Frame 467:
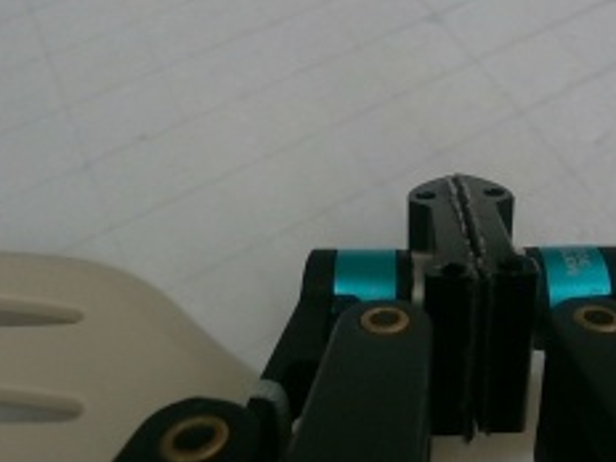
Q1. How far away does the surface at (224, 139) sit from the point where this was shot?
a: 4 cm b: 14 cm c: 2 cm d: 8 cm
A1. b

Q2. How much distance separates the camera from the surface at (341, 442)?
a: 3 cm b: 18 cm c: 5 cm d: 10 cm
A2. c

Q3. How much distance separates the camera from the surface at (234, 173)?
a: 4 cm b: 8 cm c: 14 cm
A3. c

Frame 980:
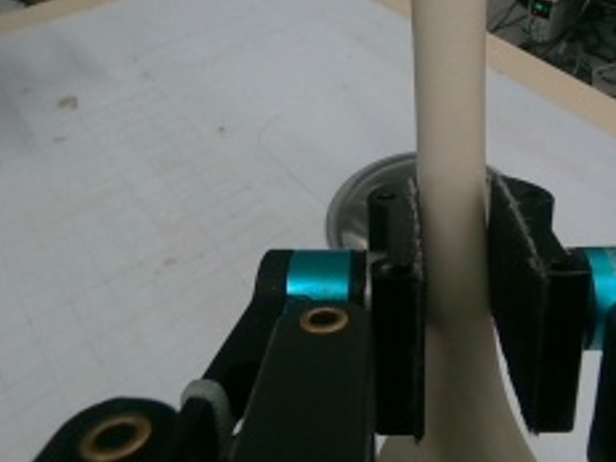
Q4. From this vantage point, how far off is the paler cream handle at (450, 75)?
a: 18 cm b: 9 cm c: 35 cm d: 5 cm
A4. b

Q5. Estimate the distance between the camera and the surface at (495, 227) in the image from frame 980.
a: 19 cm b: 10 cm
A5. b

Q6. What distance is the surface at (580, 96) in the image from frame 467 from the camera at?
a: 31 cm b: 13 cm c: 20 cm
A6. b

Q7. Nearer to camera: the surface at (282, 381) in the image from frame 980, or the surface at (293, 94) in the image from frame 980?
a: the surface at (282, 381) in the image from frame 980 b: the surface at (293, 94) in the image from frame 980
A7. a

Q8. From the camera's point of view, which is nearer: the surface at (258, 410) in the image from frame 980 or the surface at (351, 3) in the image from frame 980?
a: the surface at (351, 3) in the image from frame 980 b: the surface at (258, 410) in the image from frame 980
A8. b

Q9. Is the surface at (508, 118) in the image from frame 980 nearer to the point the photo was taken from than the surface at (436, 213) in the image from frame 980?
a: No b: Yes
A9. a

